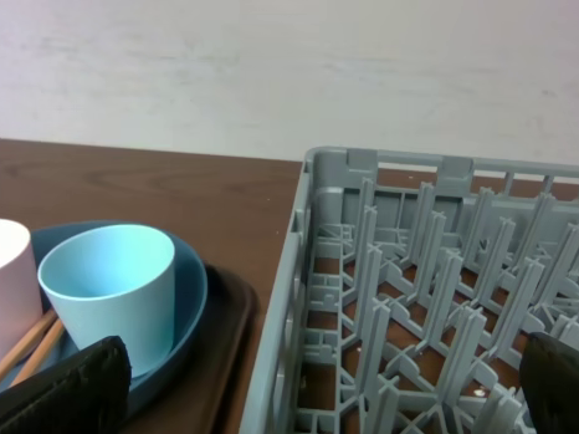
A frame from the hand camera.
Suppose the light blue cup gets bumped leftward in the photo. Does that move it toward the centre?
no
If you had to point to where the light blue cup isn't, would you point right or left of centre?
right
